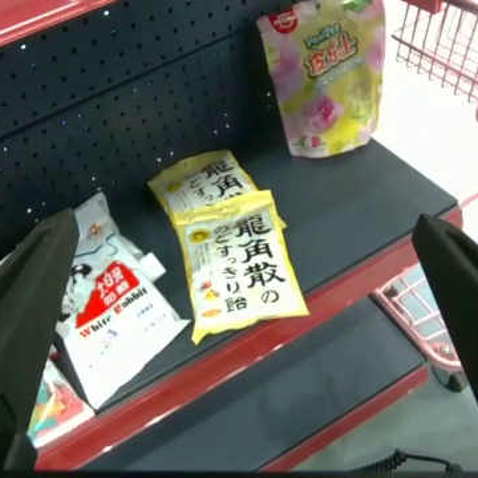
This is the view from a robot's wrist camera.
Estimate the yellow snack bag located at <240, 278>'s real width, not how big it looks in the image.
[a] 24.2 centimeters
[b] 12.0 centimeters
b
